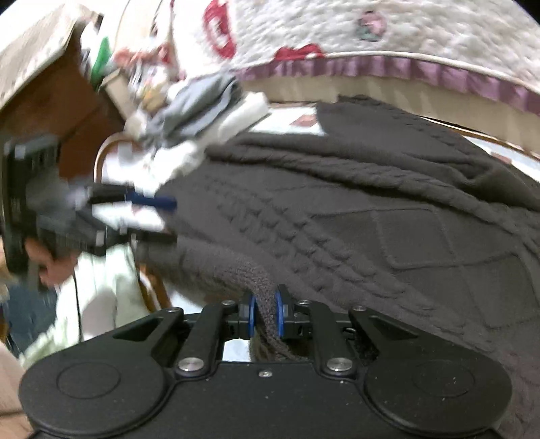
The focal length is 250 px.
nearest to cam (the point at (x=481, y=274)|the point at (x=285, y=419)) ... The point at (x=285, y=419).
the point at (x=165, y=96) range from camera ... 83 centimeters.
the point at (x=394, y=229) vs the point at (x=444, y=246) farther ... The point at (x=394, y=229).
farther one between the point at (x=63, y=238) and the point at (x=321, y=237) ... The point at (x=321, y=237).
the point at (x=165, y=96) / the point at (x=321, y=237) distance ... 91 centimeters.
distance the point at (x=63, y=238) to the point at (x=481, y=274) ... 37 centimeters.
